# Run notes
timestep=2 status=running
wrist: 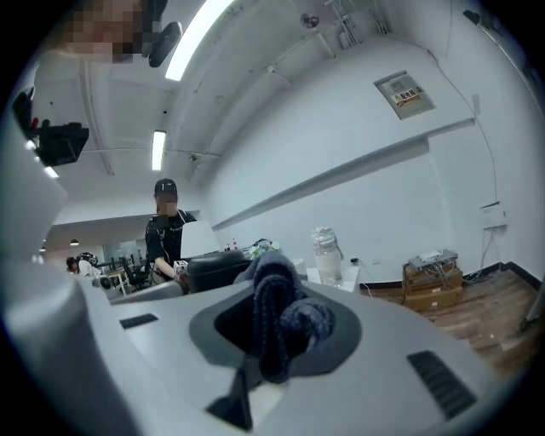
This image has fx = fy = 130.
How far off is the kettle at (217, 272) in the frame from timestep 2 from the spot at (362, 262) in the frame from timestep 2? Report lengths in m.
1.65

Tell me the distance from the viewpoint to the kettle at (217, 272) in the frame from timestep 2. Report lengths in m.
0.15

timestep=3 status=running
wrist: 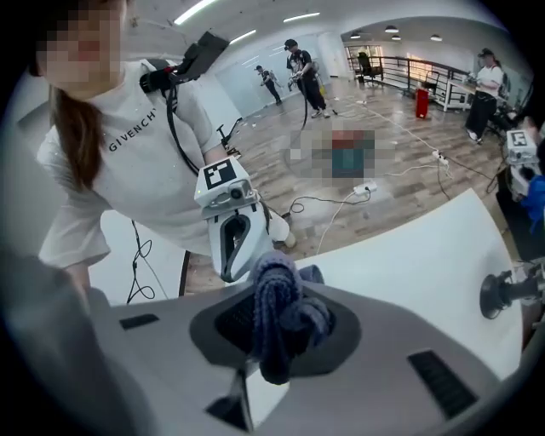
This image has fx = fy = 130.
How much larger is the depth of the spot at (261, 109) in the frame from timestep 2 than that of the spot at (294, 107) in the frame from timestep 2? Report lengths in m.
0.41

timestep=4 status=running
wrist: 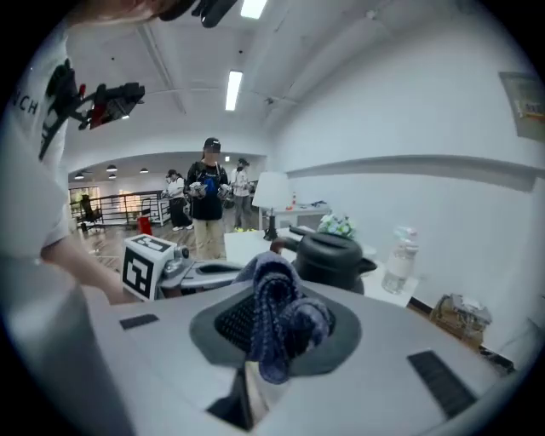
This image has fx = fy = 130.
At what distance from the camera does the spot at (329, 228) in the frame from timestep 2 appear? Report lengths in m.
0.47

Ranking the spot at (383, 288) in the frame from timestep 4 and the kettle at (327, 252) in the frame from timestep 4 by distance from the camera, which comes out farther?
spot at (383, 288) in the frame from timestep 4

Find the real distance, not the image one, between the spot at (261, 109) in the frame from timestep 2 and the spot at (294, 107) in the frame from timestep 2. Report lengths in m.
0.77

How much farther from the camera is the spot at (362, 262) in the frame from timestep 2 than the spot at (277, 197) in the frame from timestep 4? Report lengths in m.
0.68

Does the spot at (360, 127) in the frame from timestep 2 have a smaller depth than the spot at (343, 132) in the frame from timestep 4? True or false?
true

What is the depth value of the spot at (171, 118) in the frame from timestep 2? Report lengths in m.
1.61

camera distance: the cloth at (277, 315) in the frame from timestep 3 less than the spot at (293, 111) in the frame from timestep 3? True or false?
true

